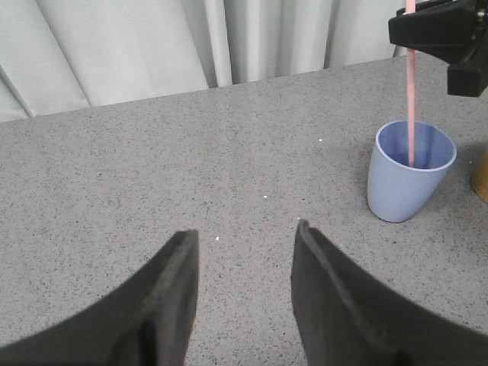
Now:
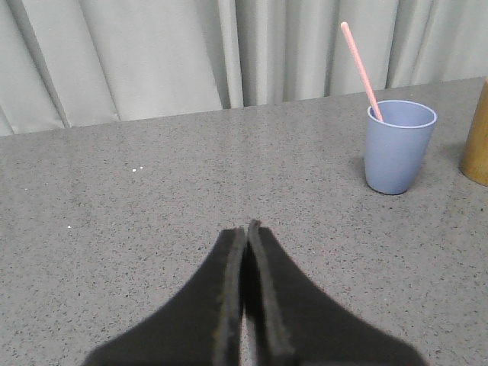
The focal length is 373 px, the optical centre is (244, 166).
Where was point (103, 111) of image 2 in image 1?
[69, 98]
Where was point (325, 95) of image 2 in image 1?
[325, 67]
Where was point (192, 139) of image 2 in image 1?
[174, 136]
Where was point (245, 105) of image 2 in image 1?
[234, 82]
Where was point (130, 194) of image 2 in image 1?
[106, 221]
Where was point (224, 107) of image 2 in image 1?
[210, 86]
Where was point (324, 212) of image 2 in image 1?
hidden
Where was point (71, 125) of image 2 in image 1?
[34, 114]
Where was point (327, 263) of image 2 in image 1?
hidden
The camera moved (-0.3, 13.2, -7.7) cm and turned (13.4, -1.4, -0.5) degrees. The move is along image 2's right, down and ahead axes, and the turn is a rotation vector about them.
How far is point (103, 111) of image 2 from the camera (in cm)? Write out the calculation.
Same point in image 1: (69, 98)
Lens distortion: small
Corrected for the turn = (69, 98) rotated by (-13.4, 1.4, 0.5) degrees = (83, 185)
Disparity in y = 185 - 111 = 74 px
Pixels from centre = 185 - 166 = 19 px
Depth = (focal length * move down - pixels from centre * move ahead) / disparity = (373 * 13.2 - 19 * (-7.7)) / 74 = (4923.6 - (-146.3)) / 74 = 5069.9 / 74 = 68.5 cm
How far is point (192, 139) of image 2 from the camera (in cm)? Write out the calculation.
Same point in image 1: (174, 136)
Lens distortion: small
Corrected for the turn = (174, 136) rotated by (-13.4, 1.4, 0.5) degrees = (183, 223)
Disparity in y = 223 - 139 = 84 px
Pixels from centre = 223 - 166 = 57 px
Depth = (focal length * move down - pixels from centre * move ahead) / disparity = (373 * 13.2 - 57 * (-7.7)) / 84 = (4923.6 - (-438.9)) / 84 = 5362.5 / 84 = 63.8 cm
